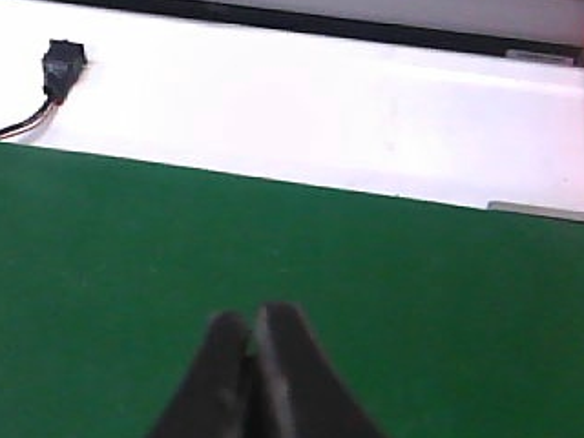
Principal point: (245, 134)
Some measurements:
Operator: Using the camera axes x right, y down, z forward, what are the x, y, z coordinates of the small black plug in centimetres?
Robot: (-10.6, -4.1, 51.9)
